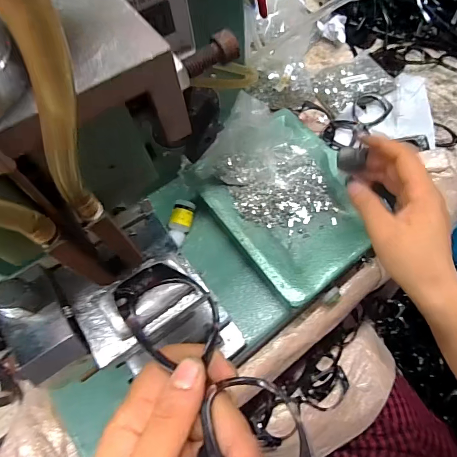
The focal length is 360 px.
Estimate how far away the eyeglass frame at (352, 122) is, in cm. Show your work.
Endpoints: (327, 144), (385, 97)
True span: about 11.1 cm
Apparent span = sqrt((385 - 327)^2 + (144 - 97)^2) = 75 px
Distance = focal length * true span / apparent span = 360 * 11.1 / 75 = 53.3 cm
